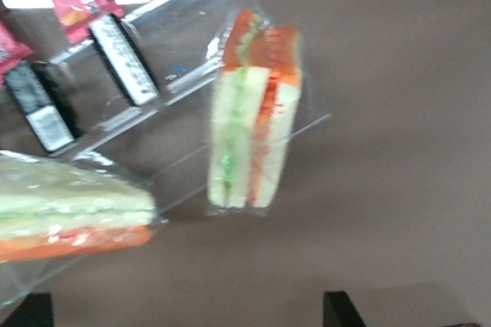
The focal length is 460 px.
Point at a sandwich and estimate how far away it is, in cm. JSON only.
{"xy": [252, 124], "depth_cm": 27.8}
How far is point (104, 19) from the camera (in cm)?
35.0
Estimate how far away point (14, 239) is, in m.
0.275
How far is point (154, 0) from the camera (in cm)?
48.9
